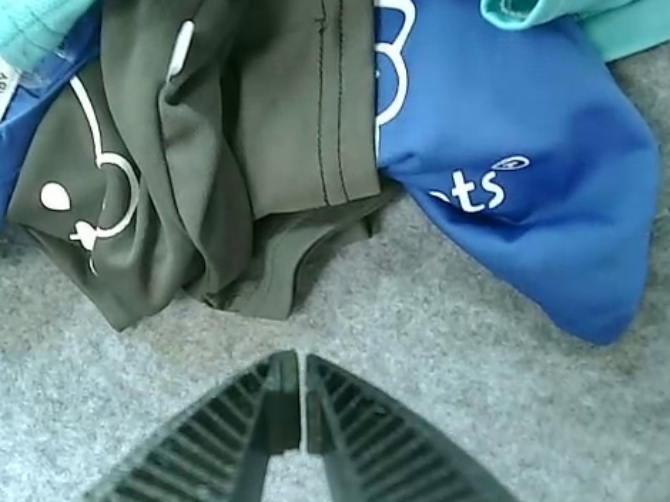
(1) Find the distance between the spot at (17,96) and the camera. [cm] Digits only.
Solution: 22.5
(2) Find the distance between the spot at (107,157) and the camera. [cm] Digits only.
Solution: 21.5
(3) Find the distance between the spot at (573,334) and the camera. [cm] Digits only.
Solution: 23.1
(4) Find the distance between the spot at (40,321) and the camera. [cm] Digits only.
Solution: 28.4
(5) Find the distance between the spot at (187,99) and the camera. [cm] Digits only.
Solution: 19.7
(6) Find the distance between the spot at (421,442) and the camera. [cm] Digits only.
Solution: 10.3
